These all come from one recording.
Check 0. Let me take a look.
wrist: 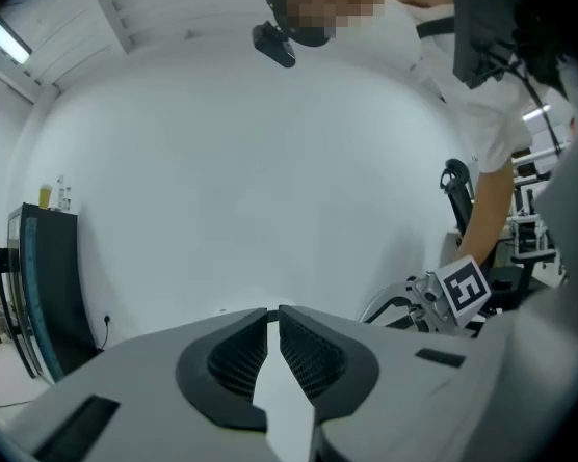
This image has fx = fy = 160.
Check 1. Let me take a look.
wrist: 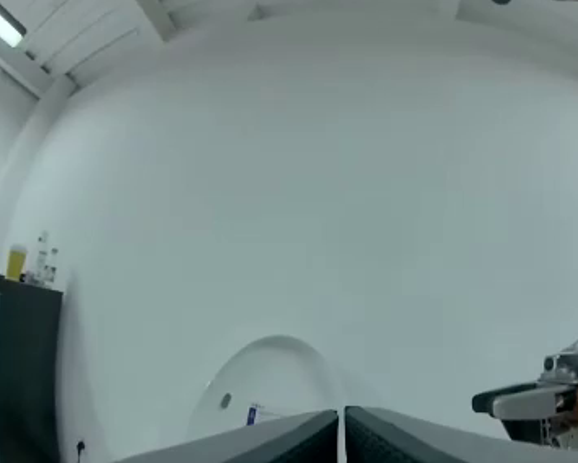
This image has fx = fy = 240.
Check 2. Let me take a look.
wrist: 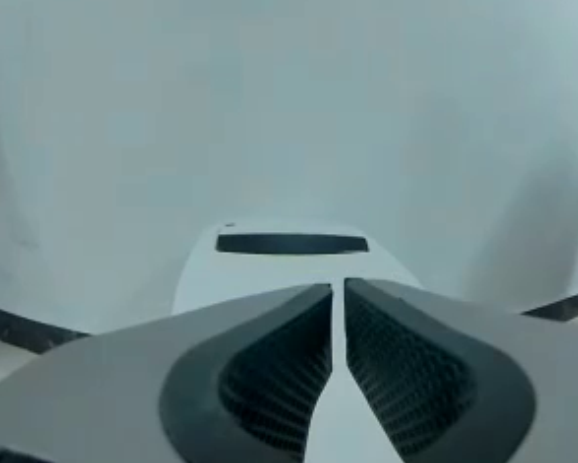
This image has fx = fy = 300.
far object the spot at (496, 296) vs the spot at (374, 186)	spot at (496, 296)
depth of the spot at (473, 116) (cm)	77.6
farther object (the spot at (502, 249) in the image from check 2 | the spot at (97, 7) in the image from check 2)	spot at (502, 249) in the image from check 2
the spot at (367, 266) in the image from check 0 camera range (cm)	90.5
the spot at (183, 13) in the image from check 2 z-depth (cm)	64.2
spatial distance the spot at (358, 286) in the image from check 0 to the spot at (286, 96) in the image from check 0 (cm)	129.2
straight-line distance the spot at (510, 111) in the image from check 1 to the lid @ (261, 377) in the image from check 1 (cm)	129.2
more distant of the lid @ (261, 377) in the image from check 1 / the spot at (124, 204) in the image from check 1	spot at (124, 204) in the image from check 1
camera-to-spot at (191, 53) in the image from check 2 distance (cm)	67.5
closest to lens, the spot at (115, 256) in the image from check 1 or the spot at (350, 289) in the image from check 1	spot at (350, 289) in the image from check 1
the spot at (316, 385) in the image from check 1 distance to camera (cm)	51.9
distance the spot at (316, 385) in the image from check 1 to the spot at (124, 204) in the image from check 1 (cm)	107.8
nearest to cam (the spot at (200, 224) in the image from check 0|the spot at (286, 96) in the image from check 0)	spot at (200, 224) in the image from check 0
